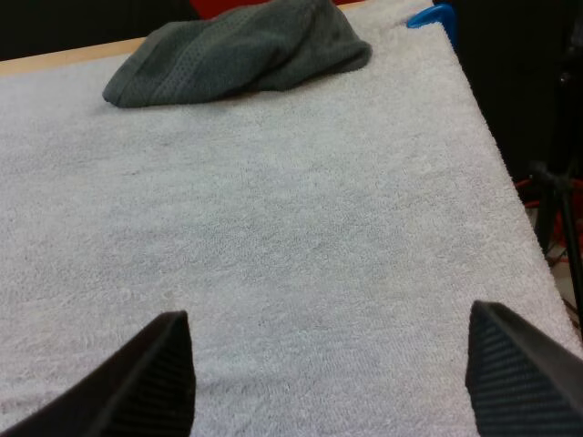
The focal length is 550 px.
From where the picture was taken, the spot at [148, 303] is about 16.2 in away.
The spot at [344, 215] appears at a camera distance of 17.4 in.
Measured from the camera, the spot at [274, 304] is 15.5 in away.
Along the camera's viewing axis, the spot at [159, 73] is 22.9 in out.
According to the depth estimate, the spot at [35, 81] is 26.2 in from the camera.
